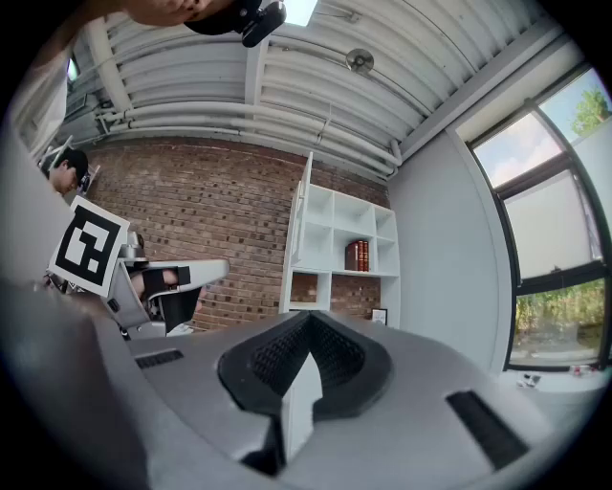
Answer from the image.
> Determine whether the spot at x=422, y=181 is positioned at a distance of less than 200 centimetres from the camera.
Yes.
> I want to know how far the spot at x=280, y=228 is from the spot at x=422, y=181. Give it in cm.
About 160 centimetres.
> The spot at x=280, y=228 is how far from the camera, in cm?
About 127 centimetres.
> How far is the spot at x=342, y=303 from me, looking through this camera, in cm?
About 126 centimetres.
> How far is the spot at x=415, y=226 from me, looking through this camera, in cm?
About 135 centimetres.
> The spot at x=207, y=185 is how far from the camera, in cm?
About 117 centimetres.
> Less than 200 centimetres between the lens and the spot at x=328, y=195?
Yes.
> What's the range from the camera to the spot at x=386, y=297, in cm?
About 124 centimetres.
